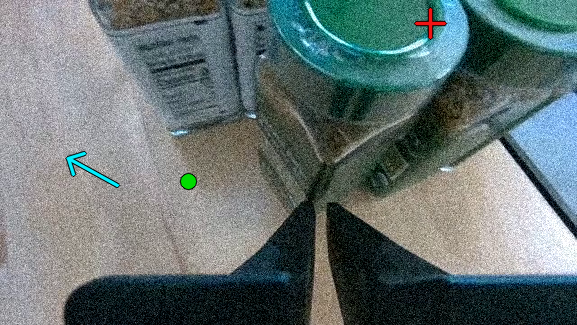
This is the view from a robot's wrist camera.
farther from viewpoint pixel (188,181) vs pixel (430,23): pixel (188,181)
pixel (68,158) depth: 7.9in
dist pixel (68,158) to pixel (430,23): 9.1in
